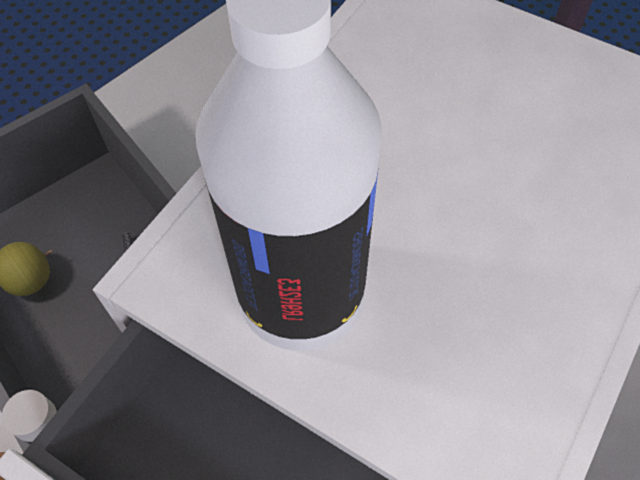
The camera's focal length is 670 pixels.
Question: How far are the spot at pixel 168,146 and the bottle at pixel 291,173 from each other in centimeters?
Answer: 75.1 centimetres

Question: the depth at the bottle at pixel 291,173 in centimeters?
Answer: 22.0 centimetres

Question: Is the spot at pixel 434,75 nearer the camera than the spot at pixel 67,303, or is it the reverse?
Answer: The spot at pixel 434,75

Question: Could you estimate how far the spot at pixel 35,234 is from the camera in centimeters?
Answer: 86.1 centimetres

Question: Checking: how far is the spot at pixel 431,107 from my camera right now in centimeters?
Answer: 42.2 centimetres

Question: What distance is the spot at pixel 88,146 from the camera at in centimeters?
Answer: 89.5 centimetres

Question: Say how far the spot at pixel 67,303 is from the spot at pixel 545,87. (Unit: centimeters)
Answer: 61.5 centimetres

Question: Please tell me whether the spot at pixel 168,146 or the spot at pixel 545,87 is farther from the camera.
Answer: The spot at pixel 168,146

